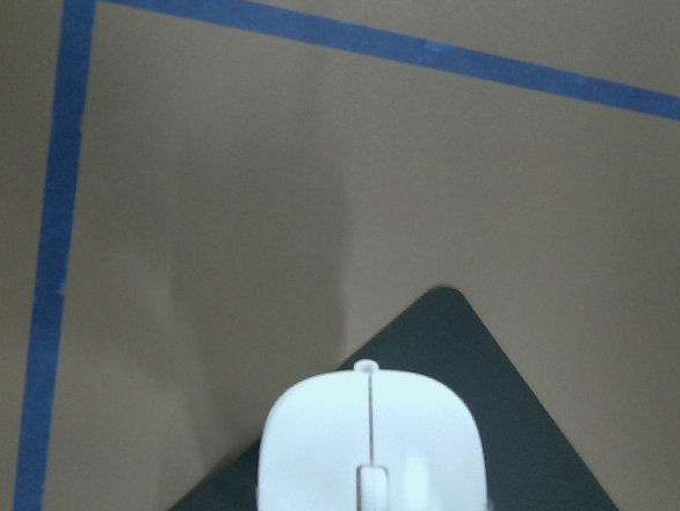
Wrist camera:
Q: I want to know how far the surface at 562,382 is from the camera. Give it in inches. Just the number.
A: 9.5
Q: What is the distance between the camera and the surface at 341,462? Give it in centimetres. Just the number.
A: 12.8
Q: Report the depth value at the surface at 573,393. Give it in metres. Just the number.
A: 0.245
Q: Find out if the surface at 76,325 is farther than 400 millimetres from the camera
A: No.
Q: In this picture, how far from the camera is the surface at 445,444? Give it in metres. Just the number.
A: 0.129
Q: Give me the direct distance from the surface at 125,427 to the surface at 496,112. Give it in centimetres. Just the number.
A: 18.8
